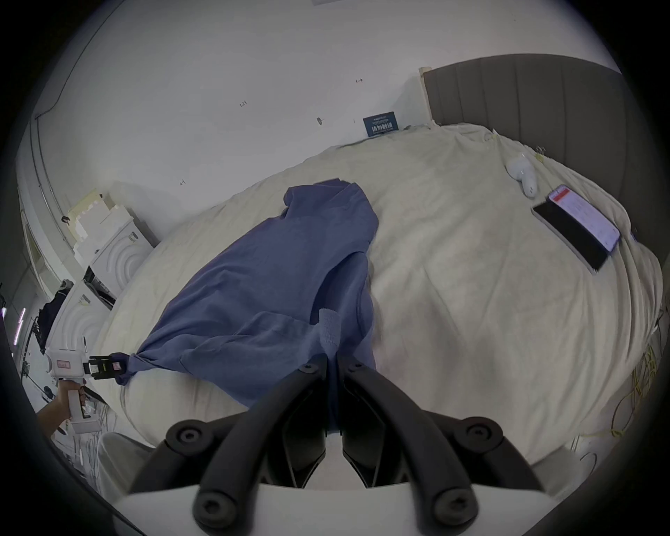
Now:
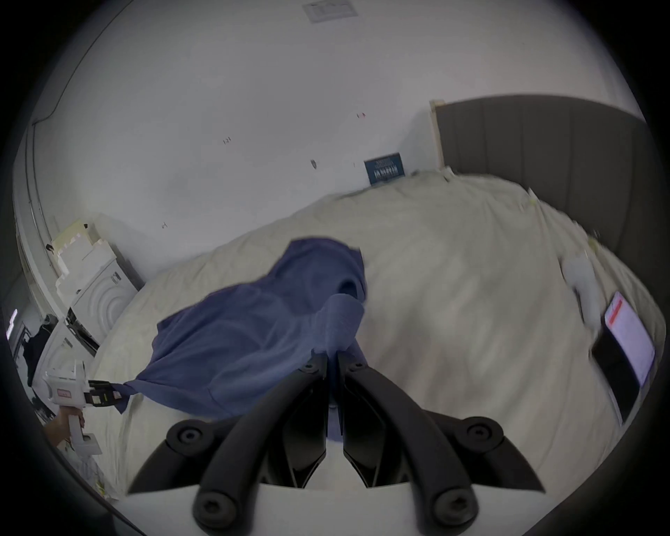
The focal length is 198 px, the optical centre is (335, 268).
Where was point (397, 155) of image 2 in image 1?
[391, 113]
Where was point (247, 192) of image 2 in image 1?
[261, 146]
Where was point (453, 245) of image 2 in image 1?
[422, 158]
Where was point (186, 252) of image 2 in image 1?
[203, 205]
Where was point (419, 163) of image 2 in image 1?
[411, 120]
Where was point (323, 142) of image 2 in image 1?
[327, 103]
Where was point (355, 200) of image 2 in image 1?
[354, 146]
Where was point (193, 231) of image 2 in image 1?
[210, 185]
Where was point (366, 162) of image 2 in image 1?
[365, 119]
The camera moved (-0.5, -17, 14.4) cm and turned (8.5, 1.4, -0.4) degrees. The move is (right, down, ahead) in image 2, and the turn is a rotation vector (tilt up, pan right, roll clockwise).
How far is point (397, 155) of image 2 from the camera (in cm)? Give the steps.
Match in image 1: (391, 113)
Lens distortion: too large to triangulate
Depth by eye ≈ 81.6 cm
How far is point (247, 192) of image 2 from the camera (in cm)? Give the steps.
Match in image 1: (261, 146)
Lens distortion: too large to triangulate
Depth by eye ≈ 87.6 cm
